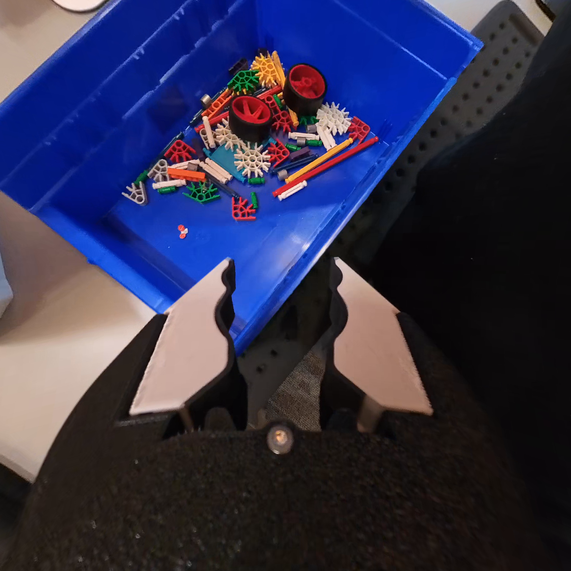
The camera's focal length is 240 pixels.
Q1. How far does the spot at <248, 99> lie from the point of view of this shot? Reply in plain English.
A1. The depth of the spot at <248, 99> is 9.6 inches.

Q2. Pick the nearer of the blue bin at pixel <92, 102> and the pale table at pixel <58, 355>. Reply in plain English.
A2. Comparing how far the blue bin at pixel <92, 102> and the pale table at pixel <58, 355> are from the camera, the nearer is the blue bin.

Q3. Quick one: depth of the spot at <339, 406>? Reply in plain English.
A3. The camera sees the spot at <339, 406> at a depth of 2.9 inches.

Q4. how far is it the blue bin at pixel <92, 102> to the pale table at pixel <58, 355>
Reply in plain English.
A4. A string stretched from the blue bin at pixel <92, 102> to the pale table at pixel <58, 355> would measure 9.0 inches.

